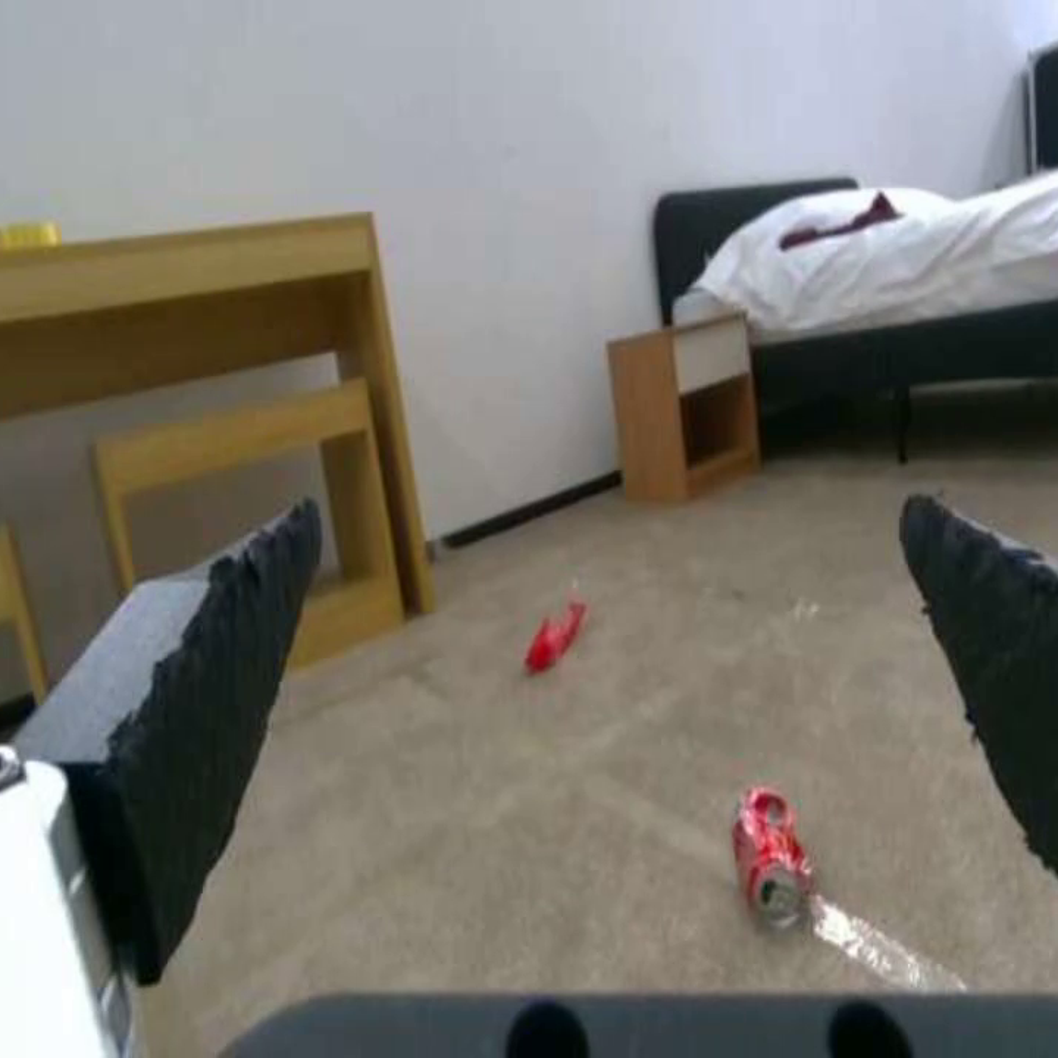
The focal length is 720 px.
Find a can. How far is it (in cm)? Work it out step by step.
Pixel: (773, 864)
Edge pixels: (737, 863), (805, 851)
Size in the image = √((805 − 737)² + (863 − 851)²) = 69 px
True size ≈ 7.0 cm
Depth = focal length × true size / size in the image = 720 × 7.0 / 69 = 73.0 cm
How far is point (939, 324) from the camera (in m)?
2.087
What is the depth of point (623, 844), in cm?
88.5
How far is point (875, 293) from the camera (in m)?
2.220
